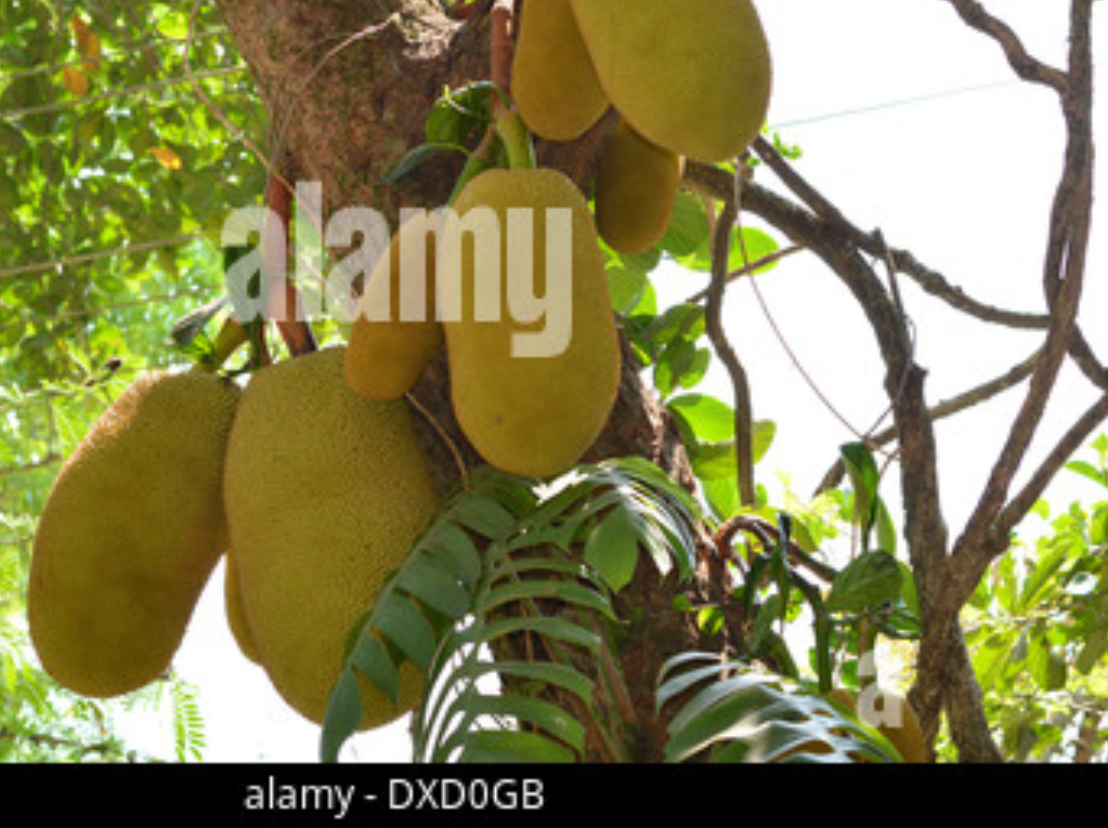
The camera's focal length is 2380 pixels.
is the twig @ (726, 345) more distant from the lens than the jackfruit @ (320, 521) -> Yes
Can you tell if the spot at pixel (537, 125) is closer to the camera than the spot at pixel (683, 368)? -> Yes
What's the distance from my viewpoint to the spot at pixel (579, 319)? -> 2.28 m
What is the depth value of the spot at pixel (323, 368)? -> 2.62 m
